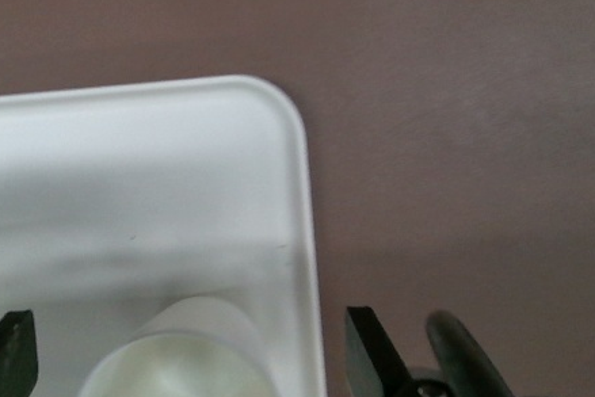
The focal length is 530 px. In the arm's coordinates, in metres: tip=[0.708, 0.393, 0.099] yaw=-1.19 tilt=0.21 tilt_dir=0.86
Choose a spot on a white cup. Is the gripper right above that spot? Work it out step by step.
White cup: at (189, 384)
Where the gripper would land: (219, 258)
Gap right in the image: about -0.016 m
Gap up in the image: about -0.061 m
Image right, in the arm's axes = (cos(yaw), sin(yaw)) = (cos(-1.19), sin(-1.19)) = (0.372, -0.928)
Image up, in the arm's axes = (-sin(yaw), cos(yaw)) = (0.928, 0.372)
Move = gap right * image right + gap up * image up = -0.016 * (0.372, -0.928) + (-0.061) * (0.928, 0.372) = (-0.063, -0.008) m
Target = tip + move = (0.708, 0.393) + (-0.063, -0.008) = (0.645, 0.385) m
Length of the move = sqrt((-0.063)^2 + (-0.008)^2) = 0.064 m
Lined up (within 0.02 m)? 0.064 >= 0.02, so no
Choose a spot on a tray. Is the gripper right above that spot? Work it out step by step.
Tray: at (156, 194)
Where the gripper would land: (219, 258)
Gap right in the image: about -0.031 m
Gap up in the image: about 0.033 m
Image right, in the arm's axes = (cos(yaw), sin(yaw)) = (cos(-1.19), sin(-1.19)) = (0.372, -0.928)
Image up, in the arm's axes = (-sin(yaw), cos(yaw)) = (0.928, 0.372)
Move = gap right * image right + gap up * image up = -0.031 * (0.372, -0.928) + 0.033 * (0.928, 0.372) = (0.019, 0.041) m
Target = tip + move = (0.708, 0.393) + (0.019, 0.041) = (0.727, 0.434) m
Length of the move = sqrt(0.019^2 + 0.041^2) = 0.045 m
Lined up (within 0.02 m)? 0.045 >= 0.02, so no
